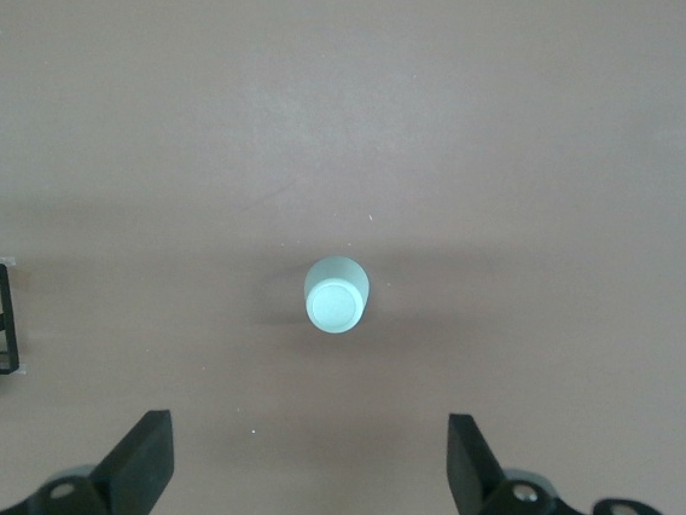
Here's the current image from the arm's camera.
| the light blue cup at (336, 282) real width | 6.4 cm. |
